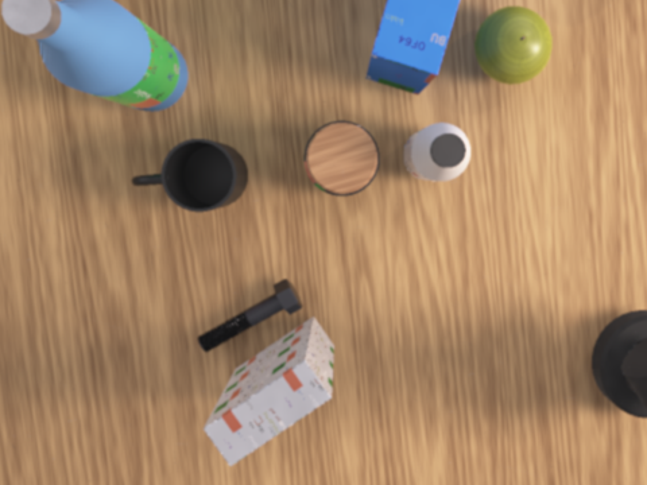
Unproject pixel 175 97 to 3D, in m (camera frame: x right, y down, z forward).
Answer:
(-0.149, -0.148, 0.769)

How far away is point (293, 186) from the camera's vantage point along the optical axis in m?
0.79

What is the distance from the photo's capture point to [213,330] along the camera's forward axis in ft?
2.57

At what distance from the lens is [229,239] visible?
0.80m

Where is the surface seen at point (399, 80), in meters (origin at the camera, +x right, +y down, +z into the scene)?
(0.074, -0.158, 0.711)

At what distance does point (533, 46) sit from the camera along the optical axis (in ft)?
2.29

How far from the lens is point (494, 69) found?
0.72 metres

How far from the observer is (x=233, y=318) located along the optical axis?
0.78m

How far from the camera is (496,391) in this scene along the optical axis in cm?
80.4

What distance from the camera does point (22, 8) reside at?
482mm

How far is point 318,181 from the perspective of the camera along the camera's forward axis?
678mm

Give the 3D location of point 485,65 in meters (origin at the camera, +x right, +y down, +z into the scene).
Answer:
(0.162, -0.178, 0.725)
